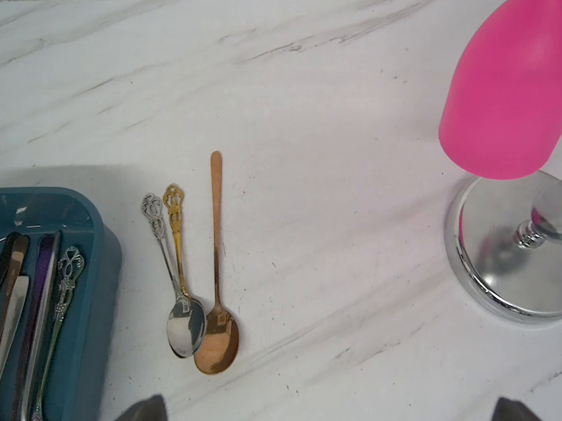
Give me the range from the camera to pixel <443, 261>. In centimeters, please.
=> Roughly 35.2 centimeters.
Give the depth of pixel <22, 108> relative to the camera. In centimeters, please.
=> Roughly 46.7 centimeters.
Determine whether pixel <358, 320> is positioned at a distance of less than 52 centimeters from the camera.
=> Yep.
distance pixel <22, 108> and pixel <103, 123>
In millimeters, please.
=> Roughly 97 millimeters.
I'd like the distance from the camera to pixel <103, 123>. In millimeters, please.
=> Roughly 449 millimeters.
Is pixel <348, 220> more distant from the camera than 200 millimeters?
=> Yep.
